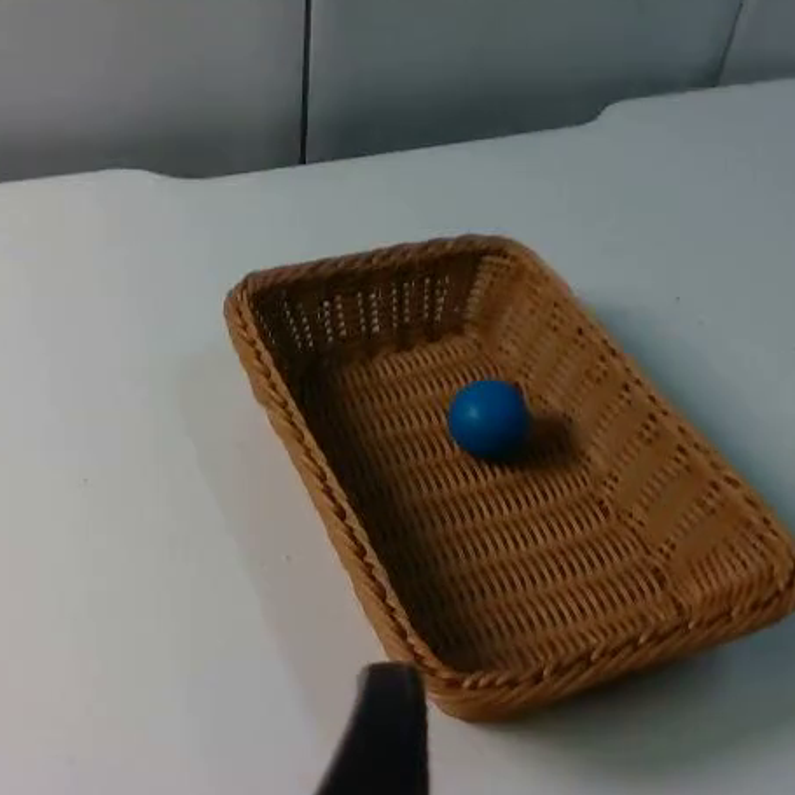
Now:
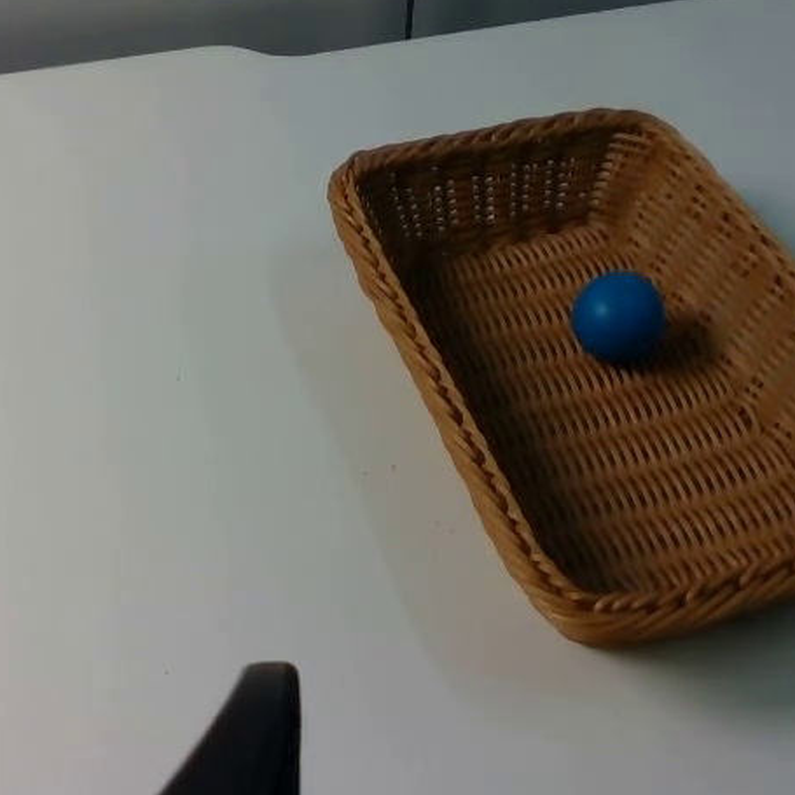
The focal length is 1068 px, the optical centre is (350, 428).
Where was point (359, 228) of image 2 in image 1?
[252, 341]
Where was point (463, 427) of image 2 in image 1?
[346, 522]
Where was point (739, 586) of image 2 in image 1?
[591, 662]
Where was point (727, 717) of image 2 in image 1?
[589, 783]
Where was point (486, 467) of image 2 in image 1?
[367, 559]
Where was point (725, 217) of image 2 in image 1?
[580, 331]
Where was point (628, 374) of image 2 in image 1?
[500, 470]
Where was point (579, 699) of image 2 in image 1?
[456, 772]
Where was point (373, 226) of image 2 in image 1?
[265, 339]
